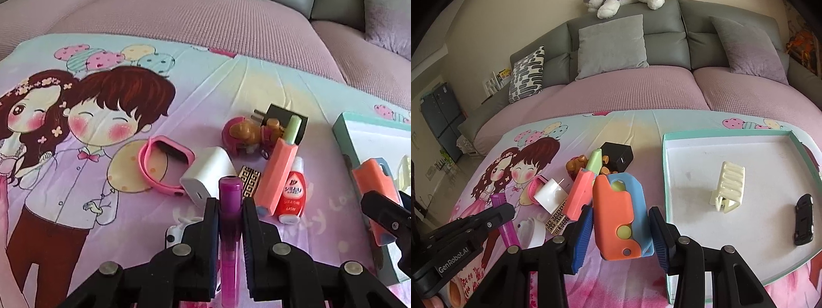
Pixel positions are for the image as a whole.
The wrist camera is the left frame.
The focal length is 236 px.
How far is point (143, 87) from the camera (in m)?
0.289
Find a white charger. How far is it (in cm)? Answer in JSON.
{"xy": [207, 178], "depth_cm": 19.0}
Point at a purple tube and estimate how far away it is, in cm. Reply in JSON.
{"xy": [230, 226], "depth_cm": 10.4}
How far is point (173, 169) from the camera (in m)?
0.230
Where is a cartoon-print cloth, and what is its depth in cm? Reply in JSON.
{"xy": [37, 149], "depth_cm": 20.2}
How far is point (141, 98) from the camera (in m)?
0.276
